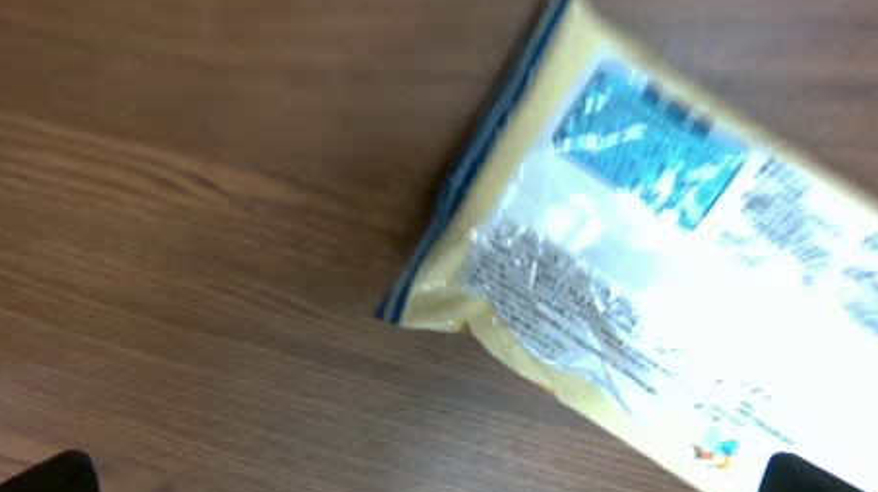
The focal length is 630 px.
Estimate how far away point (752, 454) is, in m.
0.232
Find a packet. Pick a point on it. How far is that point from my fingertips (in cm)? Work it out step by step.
Where the fingertips would meet: at (410, 488), depth ≈ 9.5 cm
Packet: at (683, 279), depth ≈ 22.4 cm
Ahead = object depth - fingertip depth = 22.4 - 9.5 = 12.9 cm
Right of the fingertips ≈ 9.6 cm
Down from the fingertips ≈ -2.9 cm
Straight-line distance = √(ahead² + right² + down²) = √(12.9² + 9.6² + (-2.9)²) = 16.3 cm
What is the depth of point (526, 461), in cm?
28.0
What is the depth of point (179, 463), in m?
0.309
